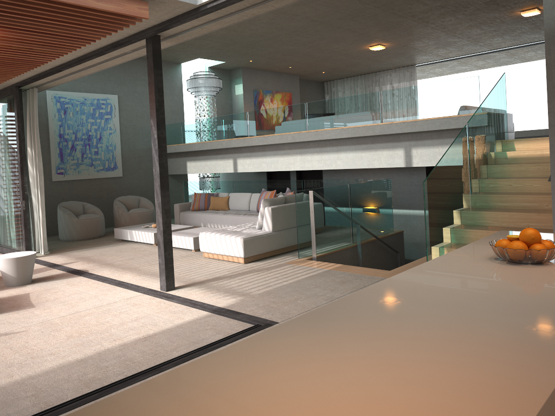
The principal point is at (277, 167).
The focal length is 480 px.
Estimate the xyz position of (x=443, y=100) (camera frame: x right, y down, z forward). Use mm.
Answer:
(2621, -1063, 7558)

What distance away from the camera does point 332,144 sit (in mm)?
9179

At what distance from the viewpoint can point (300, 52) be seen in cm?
1290

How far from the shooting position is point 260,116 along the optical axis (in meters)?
10.3

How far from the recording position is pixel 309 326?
1.55m

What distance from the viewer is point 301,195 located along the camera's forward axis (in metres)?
6.99

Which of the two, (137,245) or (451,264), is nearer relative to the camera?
(451,264)

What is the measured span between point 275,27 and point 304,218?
5046 millimetres

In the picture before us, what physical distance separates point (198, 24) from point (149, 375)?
11.6ft

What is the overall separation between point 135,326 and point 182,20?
3.01 meters

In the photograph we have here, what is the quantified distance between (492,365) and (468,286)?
0.74m

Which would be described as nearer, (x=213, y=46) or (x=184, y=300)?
(x=184, y=300)

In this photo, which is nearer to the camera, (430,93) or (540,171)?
(540,171)

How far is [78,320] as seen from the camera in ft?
15.3

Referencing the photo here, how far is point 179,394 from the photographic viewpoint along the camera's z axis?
1.14m

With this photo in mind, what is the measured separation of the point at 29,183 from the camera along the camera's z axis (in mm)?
8627

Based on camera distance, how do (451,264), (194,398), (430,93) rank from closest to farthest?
(194,398) → (451,264) → (430,93)

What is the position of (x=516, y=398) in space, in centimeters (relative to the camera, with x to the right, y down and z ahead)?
(52, 50, 104)

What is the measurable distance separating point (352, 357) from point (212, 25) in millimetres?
4556

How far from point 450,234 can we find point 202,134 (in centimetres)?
737

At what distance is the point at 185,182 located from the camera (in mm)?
13310

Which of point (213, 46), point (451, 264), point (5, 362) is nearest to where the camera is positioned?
point (451, 264)

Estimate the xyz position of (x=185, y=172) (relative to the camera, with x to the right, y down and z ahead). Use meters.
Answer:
(-2.38, 0.12, 12.42)
